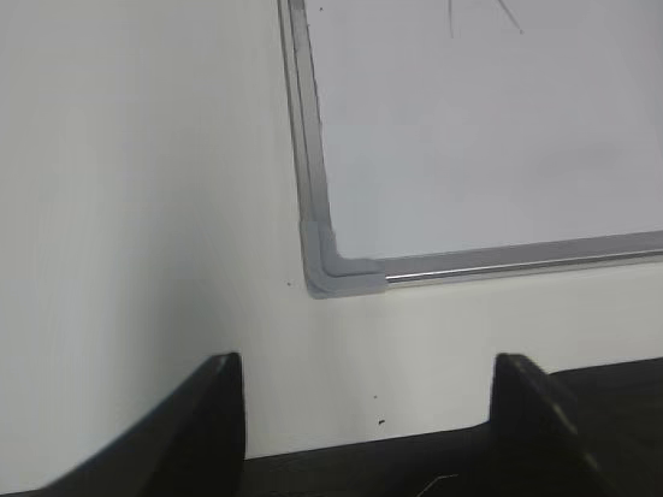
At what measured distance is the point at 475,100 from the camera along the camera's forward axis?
0.402 m

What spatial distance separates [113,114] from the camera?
40.0 cm

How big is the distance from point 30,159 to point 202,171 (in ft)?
0.362

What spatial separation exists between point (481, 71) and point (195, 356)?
10.56 inches

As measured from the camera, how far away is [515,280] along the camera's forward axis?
369 mm

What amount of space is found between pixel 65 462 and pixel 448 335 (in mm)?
230

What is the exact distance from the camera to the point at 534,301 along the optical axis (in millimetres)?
365

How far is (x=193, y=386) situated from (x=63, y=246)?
30.8 centimetres

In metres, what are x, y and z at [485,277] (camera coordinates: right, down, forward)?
(0.097, 0.018, 0.369)

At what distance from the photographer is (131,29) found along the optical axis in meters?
0.419

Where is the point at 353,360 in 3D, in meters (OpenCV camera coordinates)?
(0.013, 0.067, 0.354)

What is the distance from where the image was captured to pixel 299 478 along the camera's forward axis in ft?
1.122

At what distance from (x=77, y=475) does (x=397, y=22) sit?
0.399 m

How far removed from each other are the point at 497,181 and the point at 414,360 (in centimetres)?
13.0

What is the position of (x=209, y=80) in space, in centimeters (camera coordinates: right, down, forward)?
(-8.3, -11.6, 40.8)

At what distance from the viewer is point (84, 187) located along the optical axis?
15.16 inches

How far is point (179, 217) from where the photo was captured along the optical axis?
0.379m

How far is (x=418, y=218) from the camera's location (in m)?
0.377
